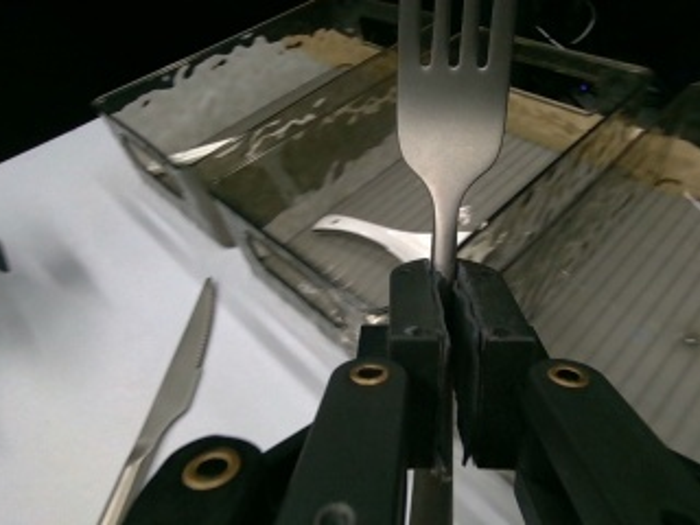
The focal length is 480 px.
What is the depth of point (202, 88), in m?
0.438
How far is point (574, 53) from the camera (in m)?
0.343
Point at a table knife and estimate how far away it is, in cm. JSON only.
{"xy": [182, 377], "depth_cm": 28.1}
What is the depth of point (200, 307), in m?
0.317
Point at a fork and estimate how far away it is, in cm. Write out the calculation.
Location: (449, 95)
Opposite edges: (398, 138), (501, 141)
Span in pixels = sqrt((501 - 398)^2 + (141 - 138)^2) = 103 px
Real span ≈ 1.9 cm
Depth = focal length * real span / span in pixels = 480 * 1.9 / 103 = 8.9 cm
